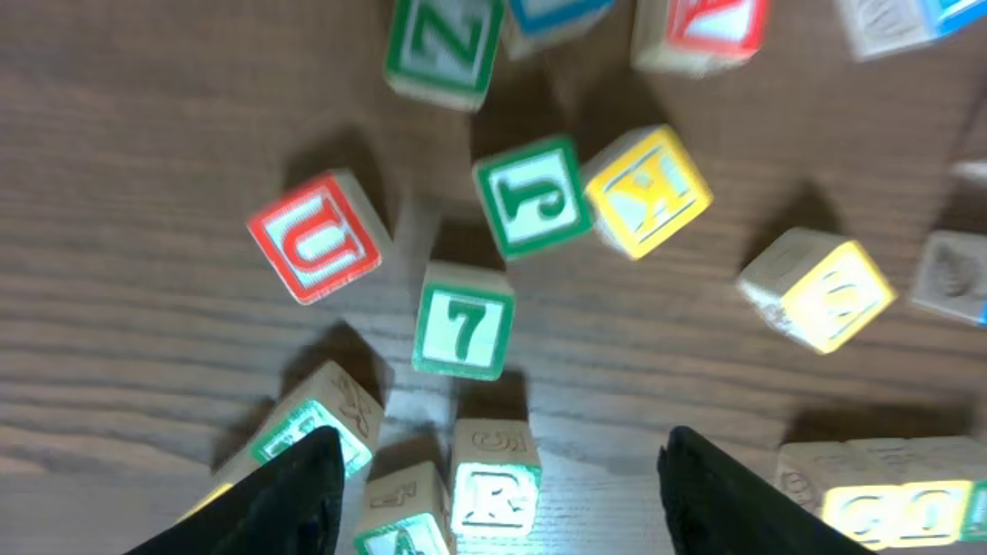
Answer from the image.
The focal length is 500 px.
When packing items in order from the camera's right side to its left side, would the gripper be packed after the yellow-faced cube at pixel 650,195? yes
If the photo were rotated 180 degrees, would the yellow block at pixel 841,293 be to the left or right of the pale numbered cube at pixel 535,207? left
To drag the pale numbered cube at pixel 535,207 away from the red-lettered cube at pixel 320,232, should I pull it rightward in the picture? yes
If only the right half of the picture were kept, would the yellow-faced cube at pixel 650,195 be cropped out? no
Spin the picture a full turn in its own plane. Which side of the red-lettered cube at pixel 320,232 is the yellow block at pixel 841,293 on then, left or right? right
